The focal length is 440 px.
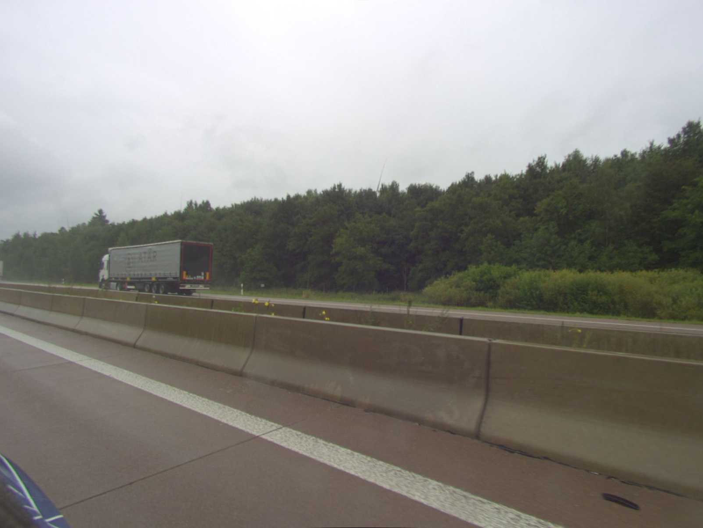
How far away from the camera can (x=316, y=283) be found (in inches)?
2651

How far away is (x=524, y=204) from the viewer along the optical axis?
181ft

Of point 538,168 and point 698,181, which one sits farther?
point 538,168

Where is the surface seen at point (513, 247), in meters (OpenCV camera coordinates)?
(18.85, -1.85, 50.37)

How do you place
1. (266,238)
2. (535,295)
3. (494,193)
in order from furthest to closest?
(266,238) → (494,193) → (535,295)

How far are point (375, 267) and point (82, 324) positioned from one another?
47.8 metres

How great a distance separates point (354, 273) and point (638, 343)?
52.7 meters

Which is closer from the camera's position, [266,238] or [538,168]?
[538,168]

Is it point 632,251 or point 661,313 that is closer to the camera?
point 661,313

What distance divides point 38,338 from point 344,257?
49543mm

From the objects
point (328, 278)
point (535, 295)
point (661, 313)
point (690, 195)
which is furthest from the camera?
point (328, 278)

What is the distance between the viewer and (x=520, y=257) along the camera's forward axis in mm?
43029

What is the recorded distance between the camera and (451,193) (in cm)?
5517

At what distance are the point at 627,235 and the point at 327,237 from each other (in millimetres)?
37049

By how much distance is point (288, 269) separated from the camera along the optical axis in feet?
242

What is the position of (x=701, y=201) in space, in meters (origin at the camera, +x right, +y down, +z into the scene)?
(26.86, -4.68, 32.81)

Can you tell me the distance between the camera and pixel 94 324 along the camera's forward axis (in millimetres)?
10149

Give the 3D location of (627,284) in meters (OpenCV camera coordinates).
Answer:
(14.51, 1.04, 22.57)

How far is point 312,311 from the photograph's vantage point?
342 inches

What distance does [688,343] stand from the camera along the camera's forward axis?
4.62 m

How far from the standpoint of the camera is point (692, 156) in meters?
39.3

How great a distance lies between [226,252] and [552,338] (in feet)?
98.3

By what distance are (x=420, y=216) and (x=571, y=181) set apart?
18429 mm
